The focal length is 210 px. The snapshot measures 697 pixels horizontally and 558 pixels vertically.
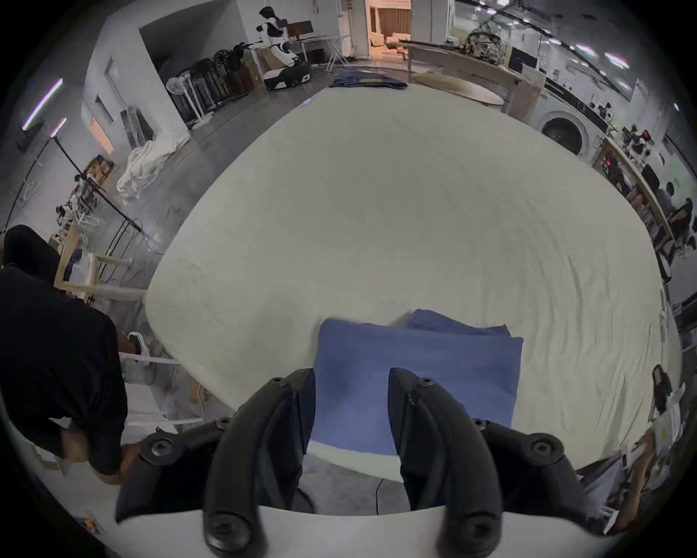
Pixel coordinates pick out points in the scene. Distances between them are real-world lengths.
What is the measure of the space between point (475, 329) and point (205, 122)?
4.228m

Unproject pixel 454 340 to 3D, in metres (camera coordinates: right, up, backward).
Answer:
(0.122, -0.071, -0.212)

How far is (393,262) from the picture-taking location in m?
0.267

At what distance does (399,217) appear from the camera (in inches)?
11.46

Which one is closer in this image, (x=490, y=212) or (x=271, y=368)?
(x=271, y=368)

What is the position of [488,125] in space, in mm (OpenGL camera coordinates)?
(433, 477, -426)

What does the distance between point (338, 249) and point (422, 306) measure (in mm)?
133

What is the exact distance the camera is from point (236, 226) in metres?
0.313

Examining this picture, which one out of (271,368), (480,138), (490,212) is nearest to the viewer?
(271,368)

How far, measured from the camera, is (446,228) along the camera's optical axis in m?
0.279

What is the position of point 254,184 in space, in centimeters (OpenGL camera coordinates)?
(-18.3, 18.3, -34.7)

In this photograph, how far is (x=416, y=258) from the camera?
10.48 inches

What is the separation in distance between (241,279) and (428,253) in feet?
0.876

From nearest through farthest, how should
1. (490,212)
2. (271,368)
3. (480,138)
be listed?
1. (271,368)
2. (490,212)
3. (480,138)

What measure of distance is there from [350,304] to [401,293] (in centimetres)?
6.5

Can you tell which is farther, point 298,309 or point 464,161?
point 464,161

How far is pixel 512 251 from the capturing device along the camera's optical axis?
0.851 ft

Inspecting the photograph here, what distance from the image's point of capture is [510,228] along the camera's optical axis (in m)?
0.275

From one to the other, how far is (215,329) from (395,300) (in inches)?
10.01

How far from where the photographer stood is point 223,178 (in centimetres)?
36.7

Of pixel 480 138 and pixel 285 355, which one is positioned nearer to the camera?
pixel 285 355

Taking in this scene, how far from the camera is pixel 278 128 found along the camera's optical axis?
0.426 metres

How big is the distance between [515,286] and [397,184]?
24.7 cm
